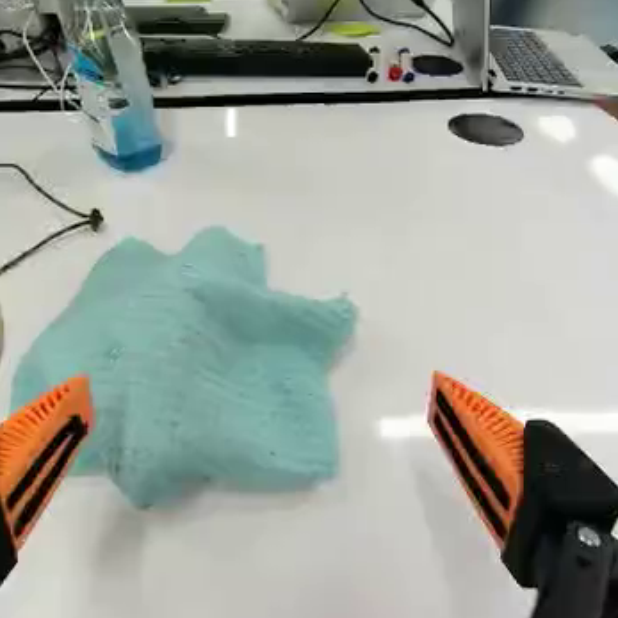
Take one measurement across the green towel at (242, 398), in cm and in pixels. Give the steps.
Physical size ≈ 19.3 cm
Edges: (67, 306), (338, 449)
Size in pixels = √((338 - 67)² + (449 - 306)²) = 306 px
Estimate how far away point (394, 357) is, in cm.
28.9
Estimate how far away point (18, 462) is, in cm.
12.7
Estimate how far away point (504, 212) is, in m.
0.413
